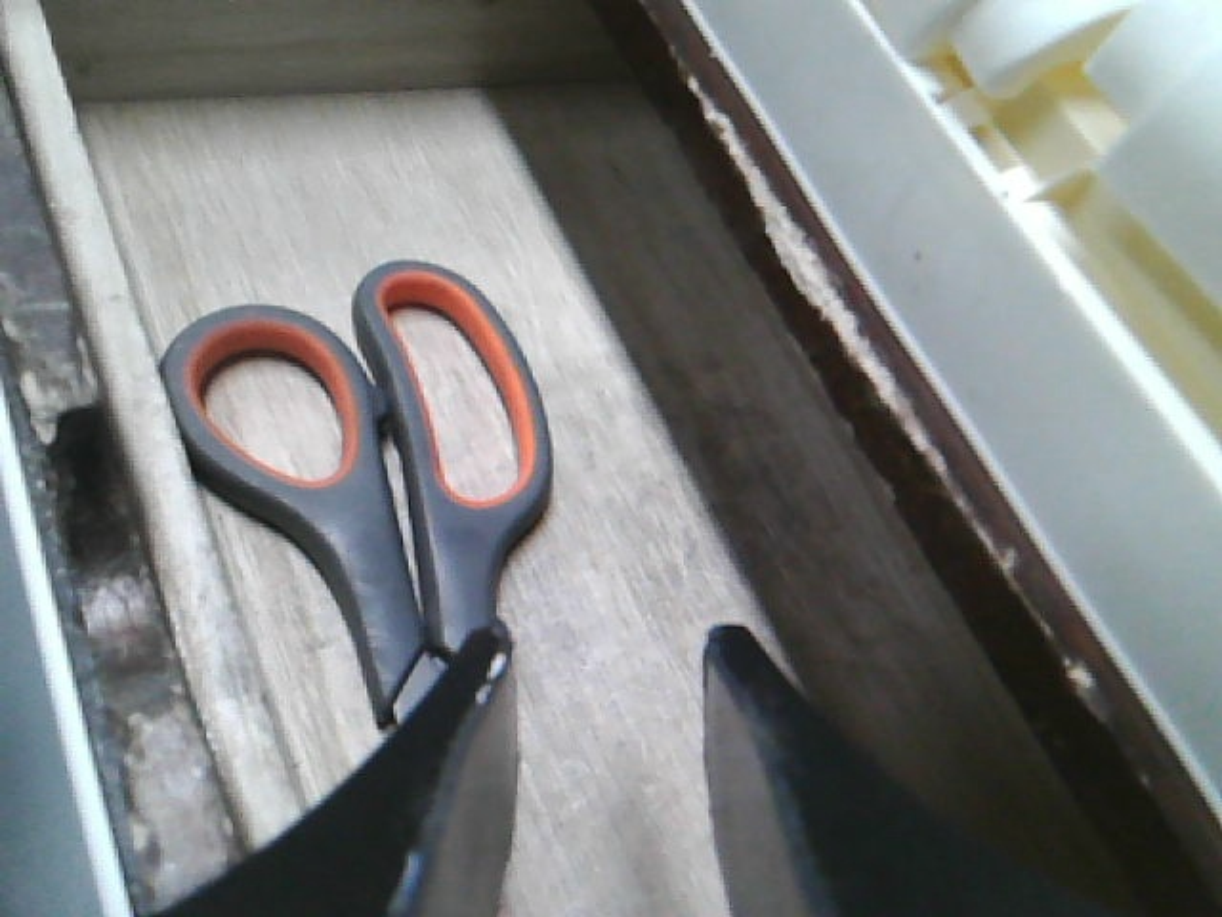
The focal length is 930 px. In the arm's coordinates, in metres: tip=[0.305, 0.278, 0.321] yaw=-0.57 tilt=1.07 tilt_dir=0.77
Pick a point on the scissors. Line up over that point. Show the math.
Scissors: at (371, 447)
Going straight down, the gripper lands at: (479, 845)
Gap right in the image: about -0.032 m
Gap up in the image: about 0.072 m
Image right, in the arm's axes = (cos(yaw), sin(yaw)) = (cos(-0.57), sin(-0.57)) = (0.842, -0.540)
Image up, in the arm's axes = (-sin(yaw), cos(yaw)) = (0.540, 0.842)
Move = gap right * image right + gap up * image up = -0.032 * (0.842, -0.540) + 0.072 * (0.540, 0.842) = (0.012, 0.078) m
Target = tip + move = (0.305, 0.278) + (0.012, 0.078) = (0.317, 0.356) m
Length of the move = sqrt(0.012^2 + 0.078^2) = 0.079 m
Lined up before moving (within 0.02 m)? 0.079 >= 0.02, so no
